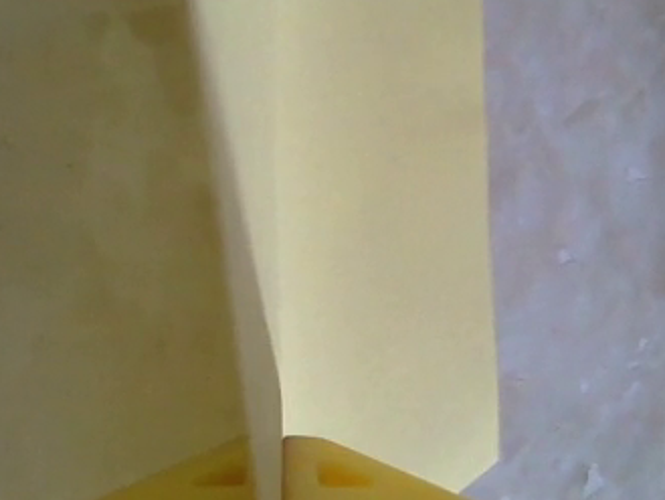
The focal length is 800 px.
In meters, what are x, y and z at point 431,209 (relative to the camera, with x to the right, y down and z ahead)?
(0.026, -0.011, 0.210)

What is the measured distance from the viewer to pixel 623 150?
0.285 m

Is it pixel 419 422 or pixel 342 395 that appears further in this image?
pixel 419 422

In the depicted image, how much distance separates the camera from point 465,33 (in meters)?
0.207

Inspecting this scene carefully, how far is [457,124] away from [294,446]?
14.0 cm

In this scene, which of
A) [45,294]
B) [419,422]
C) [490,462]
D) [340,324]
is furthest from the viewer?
[490,462]

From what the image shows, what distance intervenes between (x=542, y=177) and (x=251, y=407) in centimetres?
12.4

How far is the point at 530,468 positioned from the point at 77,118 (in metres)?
0.201

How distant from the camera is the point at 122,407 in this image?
15.0cm

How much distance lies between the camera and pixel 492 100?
0.725 feet

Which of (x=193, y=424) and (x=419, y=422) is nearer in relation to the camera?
(x=193, y=424)

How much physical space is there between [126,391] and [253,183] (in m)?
0.048

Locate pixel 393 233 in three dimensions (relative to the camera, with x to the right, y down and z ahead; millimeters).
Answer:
(15, -4, 200)

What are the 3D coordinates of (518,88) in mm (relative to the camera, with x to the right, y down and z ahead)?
(53, -47, 230)

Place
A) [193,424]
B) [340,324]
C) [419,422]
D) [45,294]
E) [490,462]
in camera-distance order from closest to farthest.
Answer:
[45,294] < [193,424] < [340,324] < [419,422] < [490,462]

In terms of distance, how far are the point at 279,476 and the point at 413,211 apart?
0.130 metres

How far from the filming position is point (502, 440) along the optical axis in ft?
0.841

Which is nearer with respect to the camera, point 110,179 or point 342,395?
point 110,179

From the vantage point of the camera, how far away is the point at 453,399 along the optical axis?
232mm

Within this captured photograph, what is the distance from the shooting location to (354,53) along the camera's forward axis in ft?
0.587

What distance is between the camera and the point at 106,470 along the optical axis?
0.150 metres

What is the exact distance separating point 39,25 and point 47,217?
0.105 ft

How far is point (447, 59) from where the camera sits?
0.204 meters
